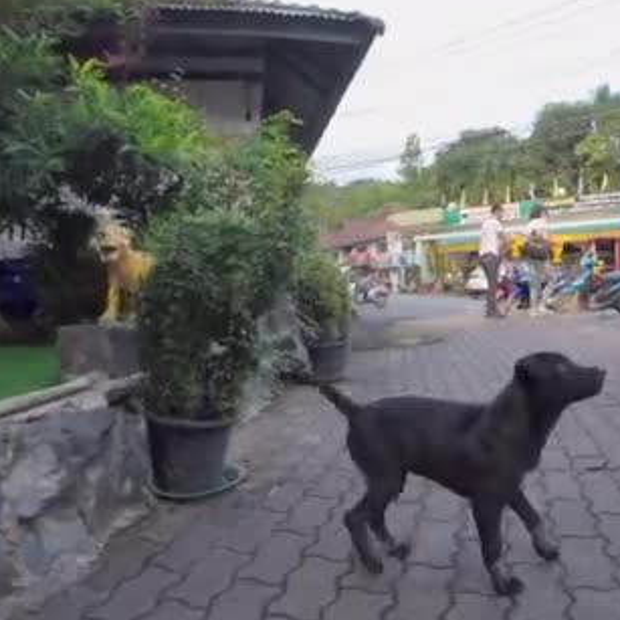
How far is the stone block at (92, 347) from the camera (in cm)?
327.0
